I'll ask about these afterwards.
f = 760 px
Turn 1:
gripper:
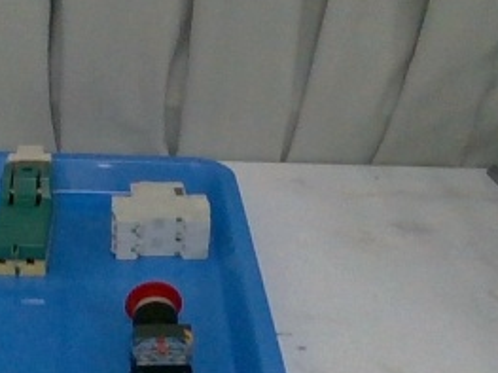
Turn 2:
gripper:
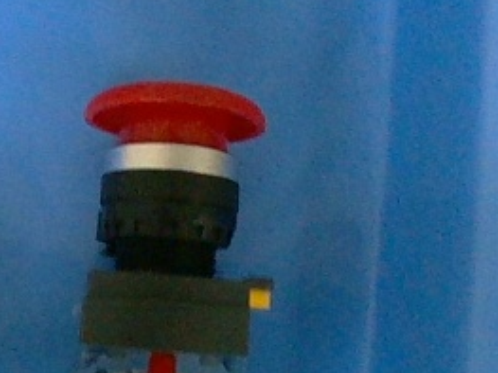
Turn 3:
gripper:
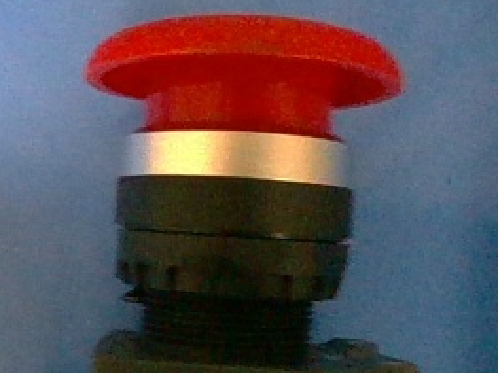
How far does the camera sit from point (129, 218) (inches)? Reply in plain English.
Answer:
3.6 inches, roughly.
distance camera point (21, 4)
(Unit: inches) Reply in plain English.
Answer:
I'd estimate 4.7 inches.
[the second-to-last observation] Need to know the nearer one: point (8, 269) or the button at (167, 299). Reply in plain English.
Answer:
It's the button at (167, 299).
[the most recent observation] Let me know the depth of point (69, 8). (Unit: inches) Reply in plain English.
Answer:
Point (69, 8) sits about 4.8 inches away.
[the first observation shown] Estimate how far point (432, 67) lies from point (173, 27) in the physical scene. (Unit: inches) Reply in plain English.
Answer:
~9.4 inches
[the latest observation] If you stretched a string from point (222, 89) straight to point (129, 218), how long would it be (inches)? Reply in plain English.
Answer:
That's roughly 0.7 inches.
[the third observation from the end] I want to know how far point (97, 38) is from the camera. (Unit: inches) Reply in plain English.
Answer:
Its depth is about 26.3 inches.
